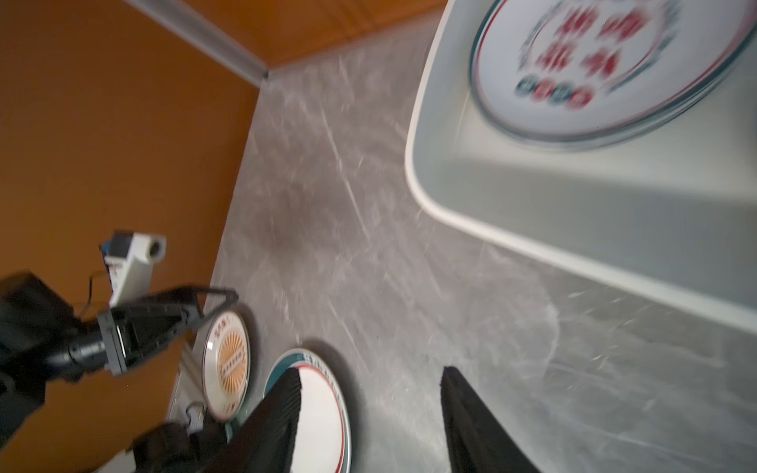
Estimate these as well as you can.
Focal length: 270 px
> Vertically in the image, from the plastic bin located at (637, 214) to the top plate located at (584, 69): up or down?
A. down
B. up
B
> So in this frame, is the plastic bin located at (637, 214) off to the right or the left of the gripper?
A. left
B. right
B
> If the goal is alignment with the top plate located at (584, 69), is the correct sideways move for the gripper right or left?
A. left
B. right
B
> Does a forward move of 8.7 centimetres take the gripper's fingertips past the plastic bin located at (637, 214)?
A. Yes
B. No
B
